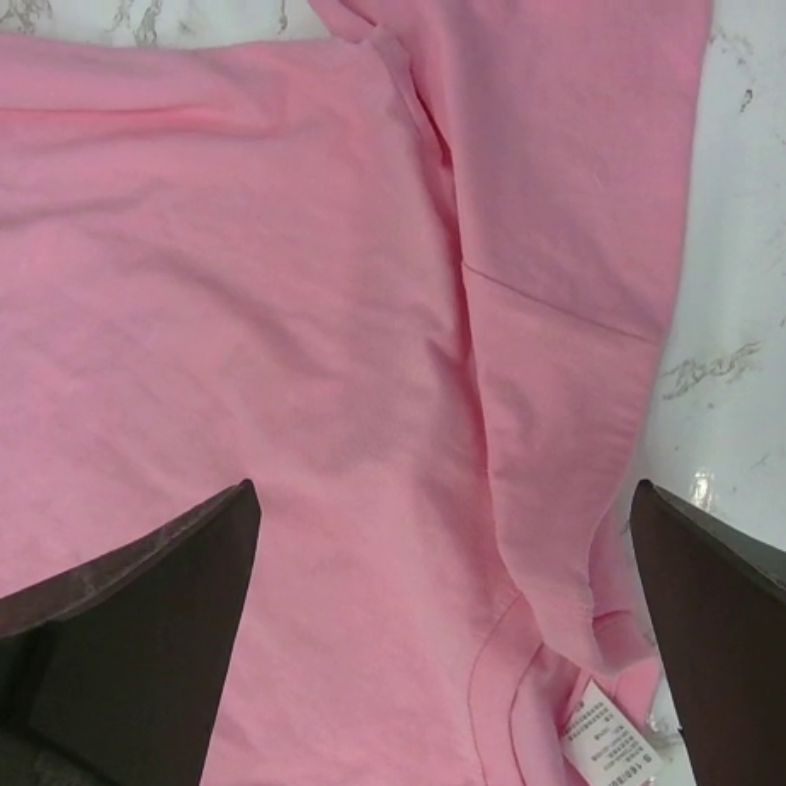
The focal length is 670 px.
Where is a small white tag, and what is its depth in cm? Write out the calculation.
Location: (603, 744)
Opposite edges: (575, 767), (630, 722)
Span in the image = √((630 − 575)² + (767 − 722)²) = 71 px
Physical span ≈ 3.0 cm
Distance = focal length × physical span ÷ span in the image = 670 × 3.0 ÷ 71 = 28.3 cm
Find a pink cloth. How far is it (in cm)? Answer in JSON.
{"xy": [346, 279], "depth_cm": 29.6}
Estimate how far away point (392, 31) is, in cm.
27.4
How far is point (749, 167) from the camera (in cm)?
25.4
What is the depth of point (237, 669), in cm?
31.4
